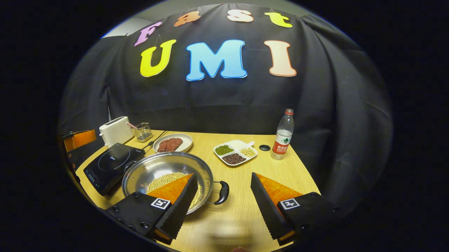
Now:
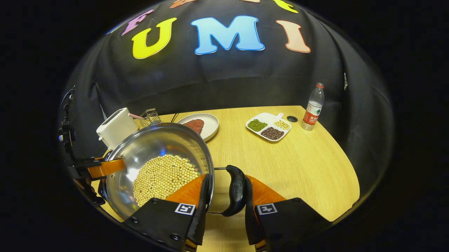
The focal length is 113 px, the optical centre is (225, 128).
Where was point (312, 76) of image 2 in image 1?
[298, 102]
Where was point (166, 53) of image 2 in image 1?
[165, 74]
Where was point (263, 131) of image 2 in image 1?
[225, 156]
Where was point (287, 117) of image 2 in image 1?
[260, 146]
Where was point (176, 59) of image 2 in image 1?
[172, 83]
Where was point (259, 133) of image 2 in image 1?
[221, 157]
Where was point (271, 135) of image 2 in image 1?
[231, 160]
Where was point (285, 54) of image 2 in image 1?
[268, 79]
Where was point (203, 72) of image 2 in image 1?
[191, 98]
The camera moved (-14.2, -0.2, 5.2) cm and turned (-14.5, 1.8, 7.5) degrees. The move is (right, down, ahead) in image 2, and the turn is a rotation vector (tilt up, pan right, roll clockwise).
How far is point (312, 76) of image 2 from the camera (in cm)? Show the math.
In image 1: (298, 102)
Lens distortion: too large to triangulate
Depth by eye ≈ 44.8 cm
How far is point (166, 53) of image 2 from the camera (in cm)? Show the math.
In image 1: (165, 74)
Lens distortion: too large to triangulate
Depth by eye ≈ 39.6 cm
